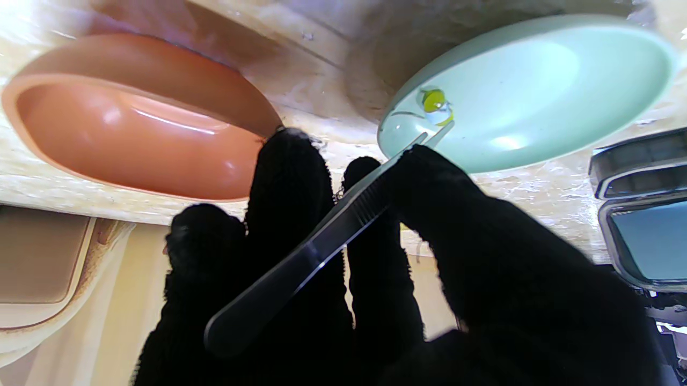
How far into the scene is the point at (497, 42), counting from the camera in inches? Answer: Approximately 3.3 inches.
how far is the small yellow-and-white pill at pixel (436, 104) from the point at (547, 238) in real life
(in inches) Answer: Approximately 3.1 inches.
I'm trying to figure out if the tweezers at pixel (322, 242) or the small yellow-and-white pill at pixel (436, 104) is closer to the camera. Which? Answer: The tweezers.
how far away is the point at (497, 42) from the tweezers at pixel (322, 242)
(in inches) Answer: Approximately 3.1 inches.
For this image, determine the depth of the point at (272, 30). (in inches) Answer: Approximately 4.0 inches.
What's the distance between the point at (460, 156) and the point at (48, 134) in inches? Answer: Approximately 7.2 inches.
